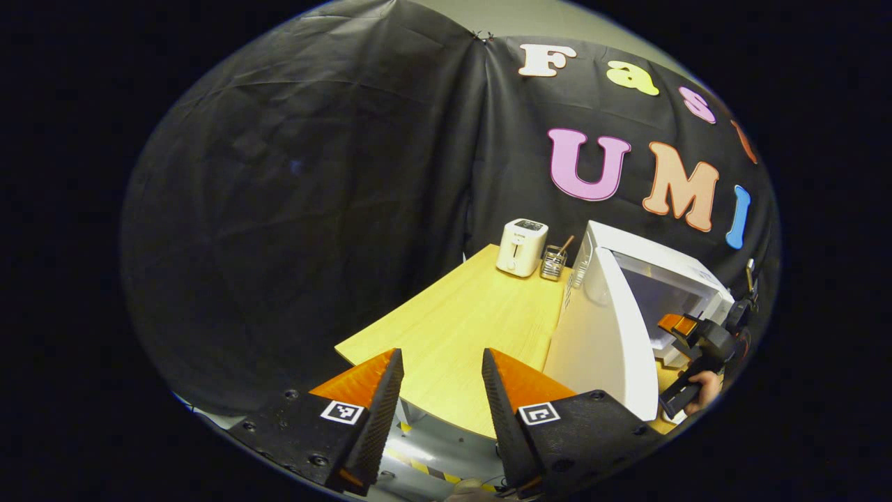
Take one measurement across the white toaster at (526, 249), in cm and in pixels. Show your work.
Actual span ≈ 13.3 cm
Edges: (500, 242), (541, 253)
Apparent span = √((541 - 500)² + (253 - 242)²) = 42 px
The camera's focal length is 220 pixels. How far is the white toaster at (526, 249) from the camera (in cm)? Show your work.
Depth = focal length × actual span / apparent span = 220 × 13.3 / 42 = 69.7 cm
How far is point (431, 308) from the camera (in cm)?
48.4
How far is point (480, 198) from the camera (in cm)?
93.6
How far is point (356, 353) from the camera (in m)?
0.330
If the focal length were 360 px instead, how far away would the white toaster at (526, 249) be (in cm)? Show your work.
Depth = focal length × actual span / apparent span = 360 × 13.3 / 42 = 114.0 cm
